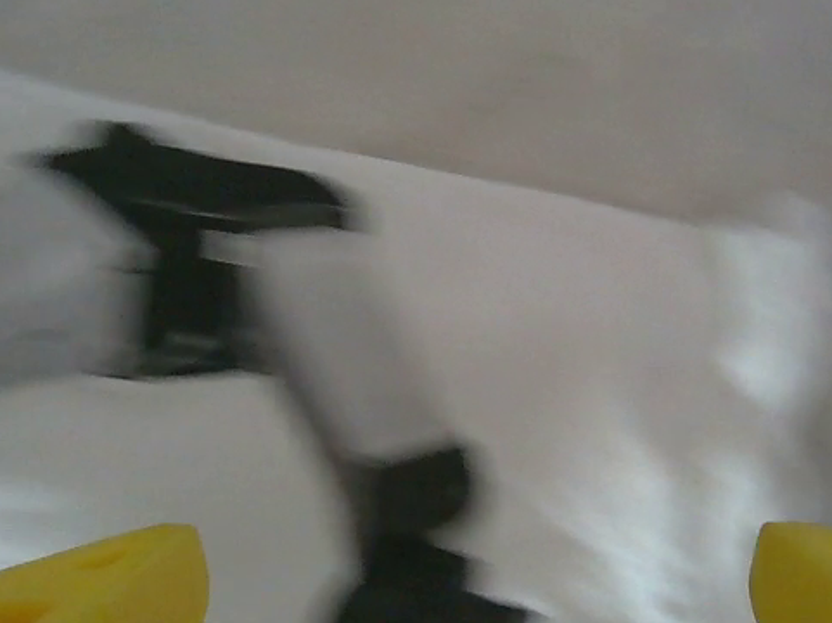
Query: So is the white fabric at pixel x=576, y=326 left of the fingers, or right of them?
Result: right
Query: Forward distance along the approach axis, fingertips to the white fabric at pixel x=576, y=326? In m, please. No need to be exact. Digits only.
Result: 0.15
